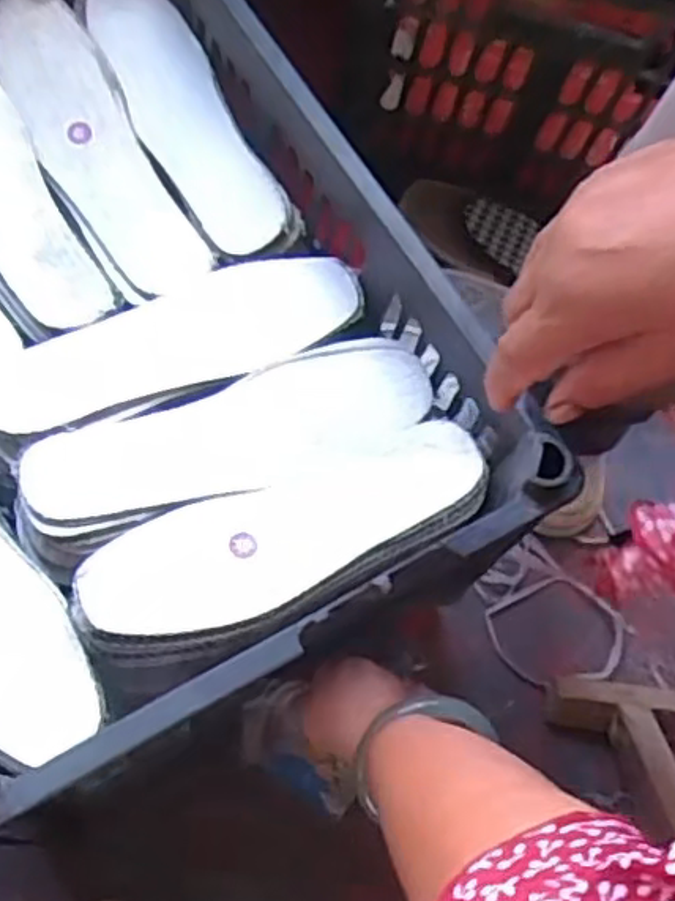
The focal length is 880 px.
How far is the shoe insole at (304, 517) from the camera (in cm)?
45.2
